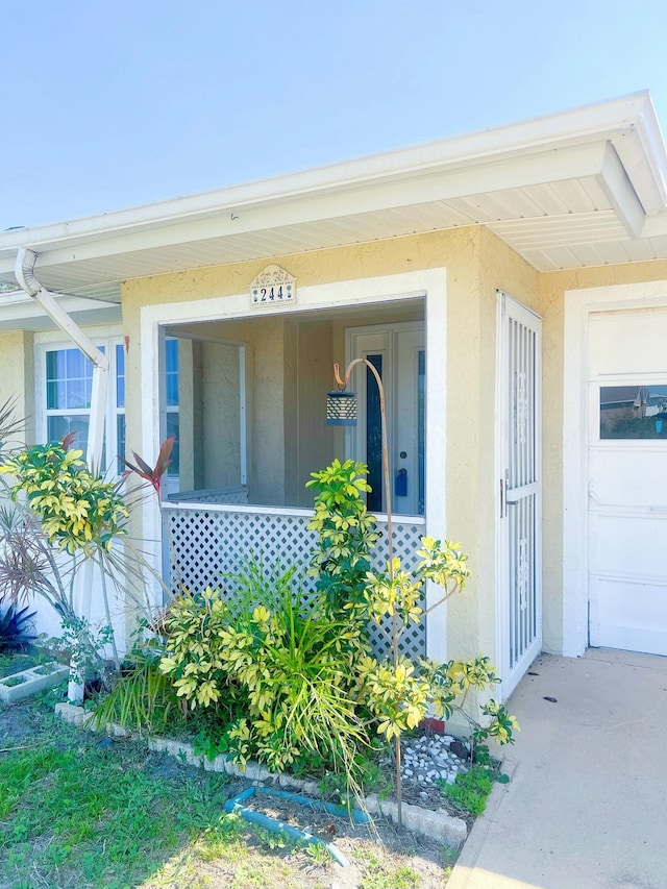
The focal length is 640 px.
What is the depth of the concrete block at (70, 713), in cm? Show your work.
Edge pixels: (55, 706), (89, 718)
True span ≈ 23.9 cm
Span in the image = √((89 - 55)² + (718 - 706)²) = 36 px
Depth = focal length · true span / span in the image = 640 · 23.9 / 36 = 424.9 cm
